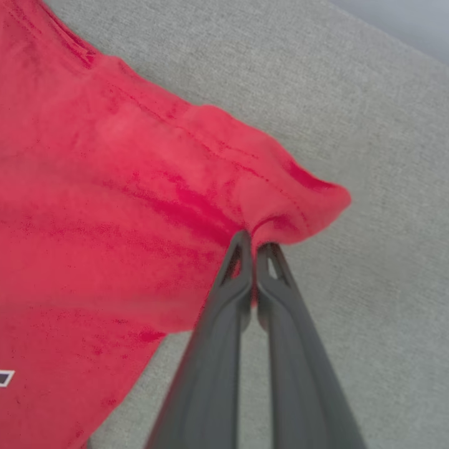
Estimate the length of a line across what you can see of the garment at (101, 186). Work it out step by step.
Physical size ≈ 23.8 cm
Edges: (101, 52), (101, 424)
Apparent size = 424 − 52 = 372 px
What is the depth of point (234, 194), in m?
0.169
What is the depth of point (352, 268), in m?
0.214
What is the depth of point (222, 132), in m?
0.180
